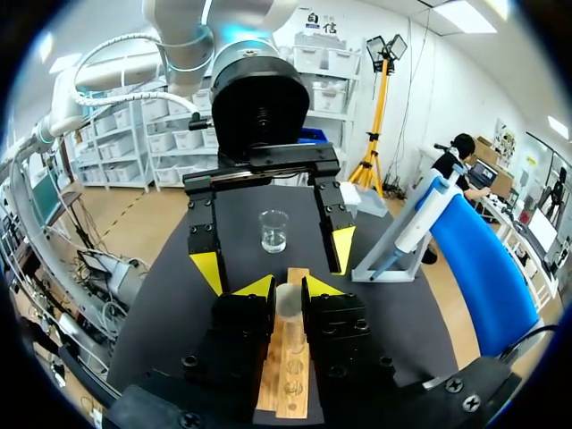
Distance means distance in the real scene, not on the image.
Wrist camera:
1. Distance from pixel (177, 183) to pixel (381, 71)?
103.8 inches
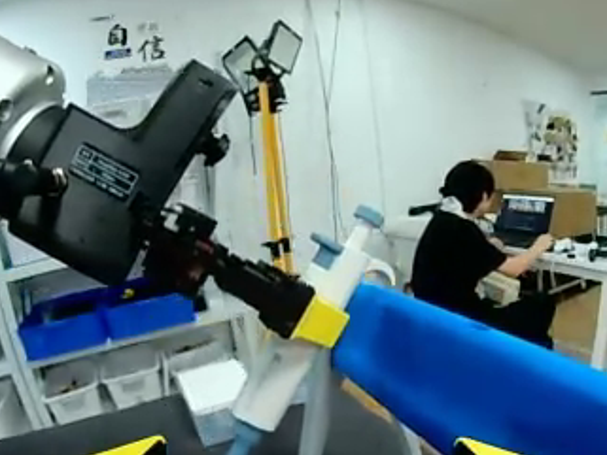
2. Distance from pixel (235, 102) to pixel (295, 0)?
37.5 inches
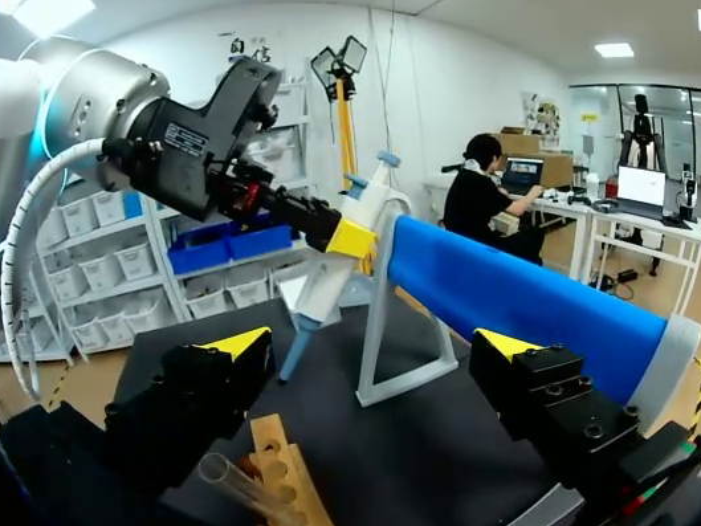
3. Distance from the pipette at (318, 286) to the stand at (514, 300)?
5.6 inches
